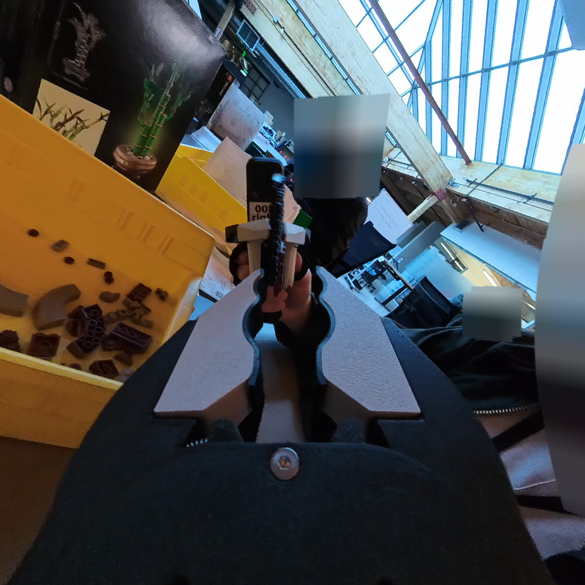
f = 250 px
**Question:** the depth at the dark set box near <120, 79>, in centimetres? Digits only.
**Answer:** 27.8

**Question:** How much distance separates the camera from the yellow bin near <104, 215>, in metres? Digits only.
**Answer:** 0.261

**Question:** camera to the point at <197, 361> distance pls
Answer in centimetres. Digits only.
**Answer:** 7.7

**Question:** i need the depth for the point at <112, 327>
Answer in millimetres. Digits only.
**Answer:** 240

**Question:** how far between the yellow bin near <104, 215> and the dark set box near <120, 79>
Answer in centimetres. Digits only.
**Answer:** 16.0

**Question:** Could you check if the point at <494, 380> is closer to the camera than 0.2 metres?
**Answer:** no

